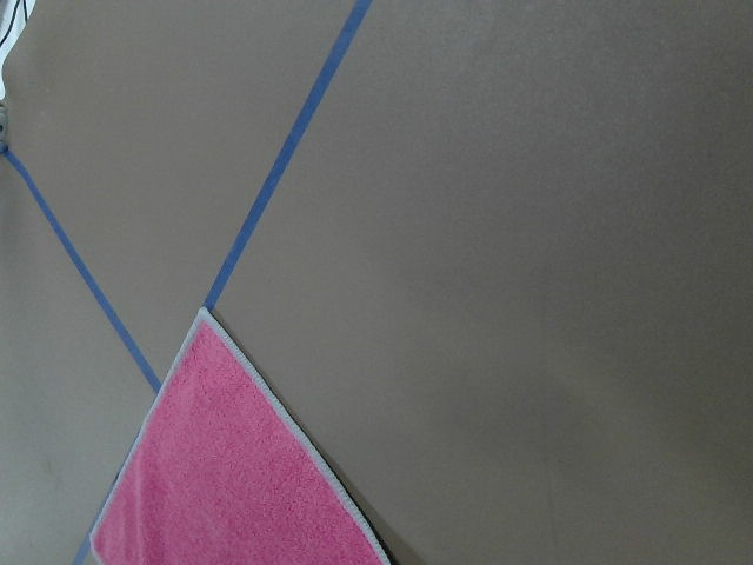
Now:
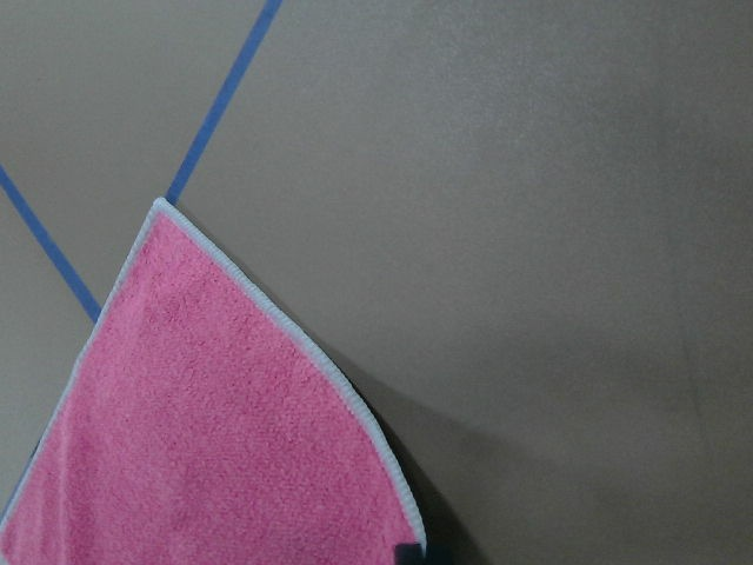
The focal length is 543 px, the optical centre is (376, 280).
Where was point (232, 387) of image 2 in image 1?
[260, 469]
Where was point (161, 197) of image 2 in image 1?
[203, 307]
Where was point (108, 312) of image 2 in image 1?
[167, 388]
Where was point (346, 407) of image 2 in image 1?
[342, 507]
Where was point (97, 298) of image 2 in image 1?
[157, 373]
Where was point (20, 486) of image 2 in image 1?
[106, 504]
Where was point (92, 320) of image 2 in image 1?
[152, 388]
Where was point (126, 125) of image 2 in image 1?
[174, 237]
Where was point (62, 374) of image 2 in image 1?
[133, 426]
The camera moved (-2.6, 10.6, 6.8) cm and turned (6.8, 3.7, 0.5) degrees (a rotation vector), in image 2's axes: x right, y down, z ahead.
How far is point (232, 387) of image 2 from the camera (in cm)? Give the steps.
Match in image 1: (260, 469)
Lens distortion: small
Corrected for the turn = (260, 469) rotated by (-6.8, -3.7, -0.5) degrees = (218, 550)
Shift in y = 550 − 387 = 163 px
Pixels from centre = 550 − 280 = 270 px
Depth = (focal length × move down − pixels from centre × move ahead) ÷ shift = (543 × 10.6 − 270 × 6.8) ÷ 163 = (5755.8 − 1836) ÷ 163 = 3919.8 ÷ 163 = 24.0 cm
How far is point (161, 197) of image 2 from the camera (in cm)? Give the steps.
Match in image 1: (203, 307)
Lens distortion: small
Corrected for the turn = (203, 307) rotated by (-6.8, -3.7, -0.5) degrees = (161, 375)
Shift in y = 375 − 197 = 178 px
Pixels from centre = 375 − 280 = 95 px
Depth = (focal length × move down − pixels from centre × move ahead) ÷ shift = (543 × 10.6 − 95 × 6.8) ÷ 178 = (5755.8 − 646) ÷ 178 = 5109.8 ÷ 178 = 28.7 cm
